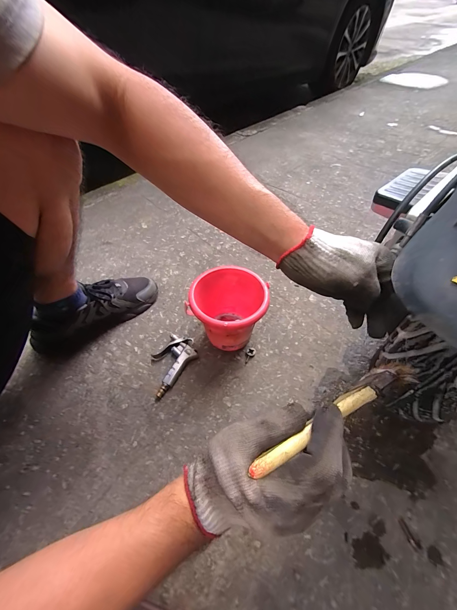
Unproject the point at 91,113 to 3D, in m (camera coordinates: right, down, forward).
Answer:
(-0.119, -0.167, 0.223)

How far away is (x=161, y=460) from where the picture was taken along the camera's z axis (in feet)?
1.389

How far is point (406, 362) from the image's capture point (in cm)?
23.2

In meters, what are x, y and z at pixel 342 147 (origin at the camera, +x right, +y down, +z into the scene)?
(0.582, -0.800, 1.300)

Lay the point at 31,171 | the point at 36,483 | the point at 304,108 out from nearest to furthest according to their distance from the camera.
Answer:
the point at 31,171 < the point at 36,483 < the point at 304,108

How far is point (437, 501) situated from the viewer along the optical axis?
1.255 feet

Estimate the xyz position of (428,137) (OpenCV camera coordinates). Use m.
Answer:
(1.069, -0.895, 1.362)

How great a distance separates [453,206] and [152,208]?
92.9cm

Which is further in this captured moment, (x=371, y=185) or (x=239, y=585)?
(x=371, y=185)

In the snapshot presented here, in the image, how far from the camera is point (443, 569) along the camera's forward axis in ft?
1.112

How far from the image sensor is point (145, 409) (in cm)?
47.8

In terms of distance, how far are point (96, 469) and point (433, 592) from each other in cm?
49.7

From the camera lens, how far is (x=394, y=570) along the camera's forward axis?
33.8 centimetres

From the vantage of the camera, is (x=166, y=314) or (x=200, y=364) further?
(x=166, y=314)

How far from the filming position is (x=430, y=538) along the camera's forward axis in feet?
1.176

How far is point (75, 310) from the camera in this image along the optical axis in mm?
503

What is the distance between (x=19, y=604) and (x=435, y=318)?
0.330 meters

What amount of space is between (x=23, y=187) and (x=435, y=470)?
0.670 meters

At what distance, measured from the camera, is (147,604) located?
1.047 ft

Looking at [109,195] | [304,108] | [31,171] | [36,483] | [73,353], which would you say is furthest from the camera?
[304,108]

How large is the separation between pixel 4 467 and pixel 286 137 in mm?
1771

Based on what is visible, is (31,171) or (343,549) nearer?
(31,171)

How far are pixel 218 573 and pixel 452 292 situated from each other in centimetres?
43.6
